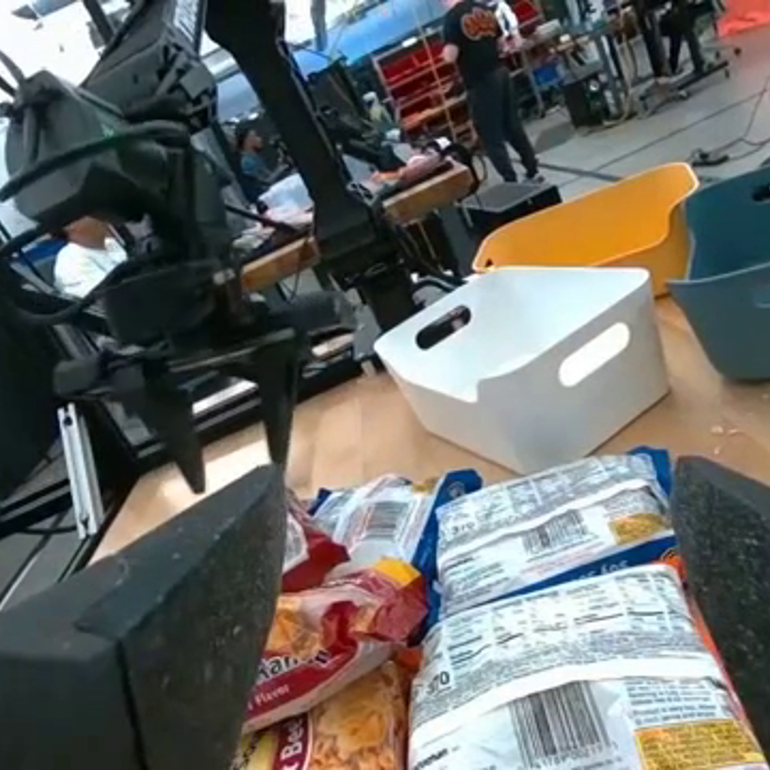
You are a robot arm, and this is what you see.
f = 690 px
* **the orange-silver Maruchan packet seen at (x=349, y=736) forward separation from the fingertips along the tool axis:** 10 cm.
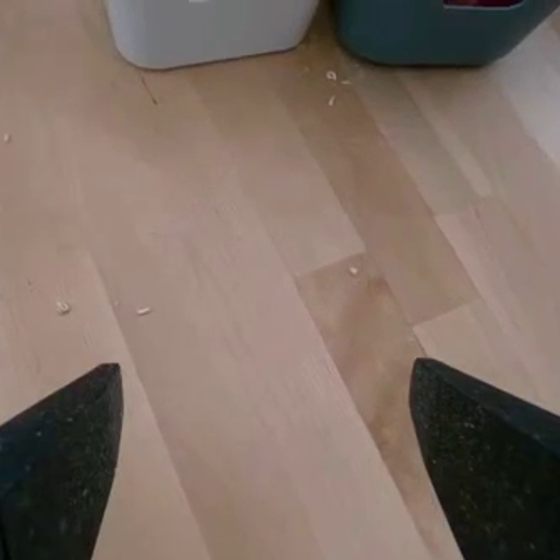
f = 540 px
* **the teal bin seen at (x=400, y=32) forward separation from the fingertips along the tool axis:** 27 cm.
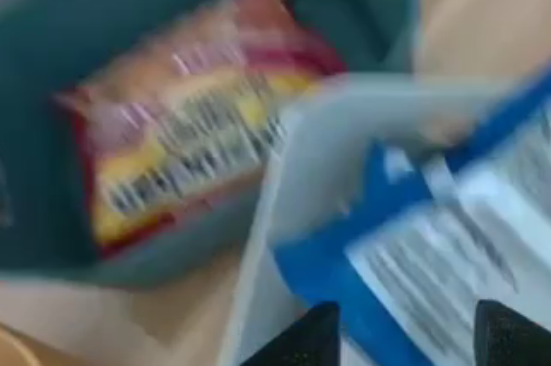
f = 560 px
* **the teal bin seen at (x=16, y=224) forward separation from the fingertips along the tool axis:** 13 cm.
